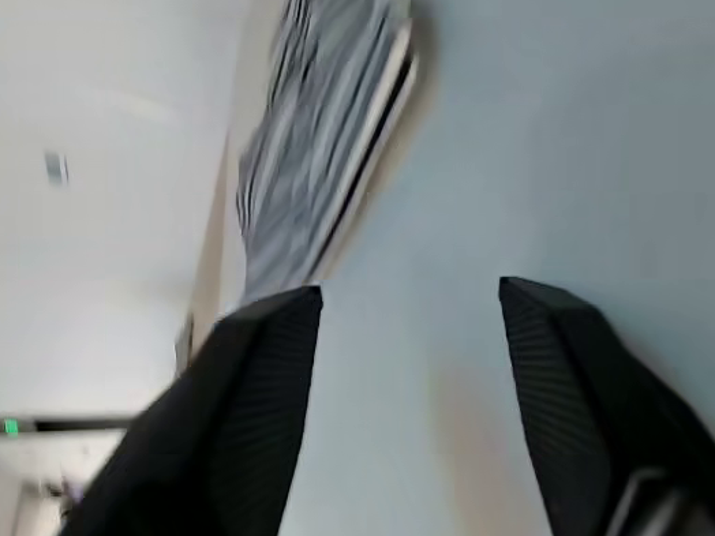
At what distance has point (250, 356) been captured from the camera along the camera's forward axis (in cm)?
6.4

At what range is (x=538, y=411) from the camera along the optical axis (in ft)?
0.24

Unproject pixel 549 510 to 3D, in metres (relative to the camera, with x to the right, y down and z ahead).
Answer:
(0.034, 0.043, 0.070)

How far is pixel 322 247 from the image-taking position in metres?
0.24

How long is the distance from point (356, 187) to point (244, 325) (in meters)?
0.15

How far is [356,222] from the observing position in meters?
0.21

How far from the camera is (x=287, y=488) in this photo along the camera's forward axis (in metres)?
0.08

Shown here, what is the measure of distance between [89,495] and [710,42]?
0.439 feet

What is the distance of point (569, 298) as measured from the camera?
0.244ft

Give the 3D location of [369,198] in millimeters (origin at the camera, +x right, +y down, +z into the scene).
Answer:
(6, -34, 204)

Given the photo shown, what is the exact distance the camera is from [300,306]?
85 mm

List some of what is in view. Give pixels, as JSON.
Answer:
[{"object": "shirt", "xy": [321, 135]}]

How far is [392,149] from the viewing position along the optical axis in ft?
0.62

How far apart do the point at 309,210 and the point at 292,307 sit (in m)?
0.18
